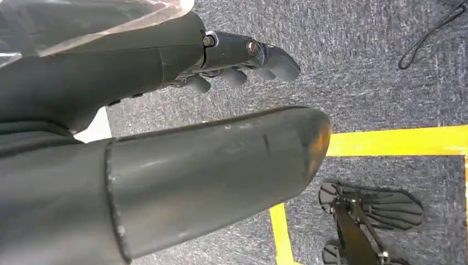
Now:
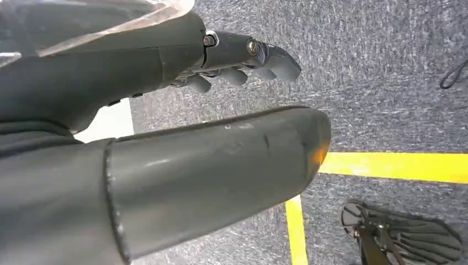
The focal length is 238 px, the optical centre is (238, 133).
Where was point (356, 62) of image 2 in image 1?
[325, 48]
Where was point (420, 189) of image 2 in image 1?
[386, 163]
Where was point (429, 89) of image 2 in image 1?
[390, 70]
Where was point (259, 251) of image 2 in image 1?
[243, 238]
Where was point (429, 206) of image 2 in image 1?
[394, 178]
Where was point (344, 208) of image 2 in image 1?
[320, 188]
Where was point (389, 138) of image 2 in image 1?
[358, 118]
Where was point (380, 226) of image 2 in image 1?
[353, 201]
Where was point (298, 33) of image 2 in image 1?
[270, 22]
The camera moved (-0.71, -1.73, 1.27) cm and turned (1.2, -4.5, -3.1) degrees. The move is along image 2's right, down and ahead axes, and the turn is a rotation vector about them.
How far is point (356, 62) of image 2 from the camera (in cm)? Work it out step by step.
Same point in image 1: (325, 48)
Lens distortion: small
Without the rotation = (325, 48) rotated by (-1.2, 4.5, 3.1) degrees = (351, 56)
Shift in y = 56 - 62 = -6 px, too small to triangulate
Depth by eye: about 51.2 cm
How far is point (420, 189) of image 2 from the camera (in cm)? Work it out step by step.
Same point in image 1: (386, 163)
Lens distortion: small
Without the rotation = (386, 163) rotated by (-1.2, 4.5, 3.1) degrees = (412, 179)
Shift in y = 179 - 189 = -10 px
Pixels from centre = 179 - 133 = 46 px
Depth = (focal length * move down - pixels from centre * move ahead) / shift = (238 * (-1.73) - 46 * 1.27) / (-10) = (-411.74 - 58.42) / (-10) = -470.16 / (-10) = 47.0 cm
